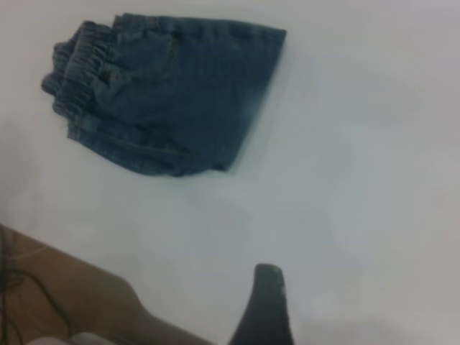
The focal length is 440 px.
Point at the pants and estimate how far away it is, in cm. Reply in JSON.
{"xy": [180, 86], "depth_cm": 57.3}
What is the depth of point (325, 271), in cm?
50.3
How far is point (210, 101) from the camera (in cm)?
56.0
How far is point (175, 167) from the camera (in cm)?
55.1
